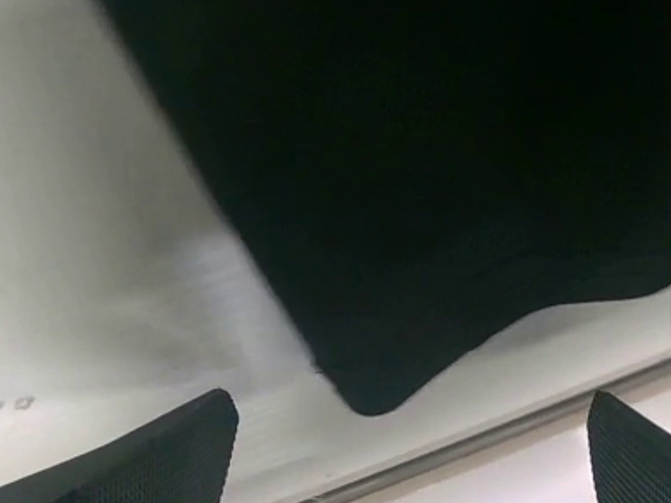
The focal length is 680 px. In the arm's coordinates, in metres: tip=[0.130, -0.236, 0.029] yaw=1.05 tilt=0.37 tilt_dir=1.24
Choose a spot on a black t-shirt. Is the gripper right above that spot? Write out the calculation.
Black t-shirt: pixel (462, 116)
Going straight down, the gripper lands at: (397, 377)
Gap right in the picture ≈ 0.016 m
Gap up in the picture ≈ 0.059 m
Picture right, in the arm's axes = (cos(yaw), sin(yaw)) = (cos(1.05), sin(1.05)) = (0.498, 0.867)
Picture up, in the arm's axes = (-sin(yaw), cos(yaw)) = (-0.867, 0.498)
Move = gap right × picture right + gap up × picture up = 0.016 × (0.498, 0.867) + 0.059 × (-0.867, 0.498) = (-0.043, 0.043) m
New position = tip + move = (0.130, -0.236) + (-0.043, 0.043) = (0.087, -0.193) m
Length of the move = √((-0.043)² + 0.043²) = 0.061 m
Lined up (within 0.02 m)? 0.061 ≥ 0.02, so no
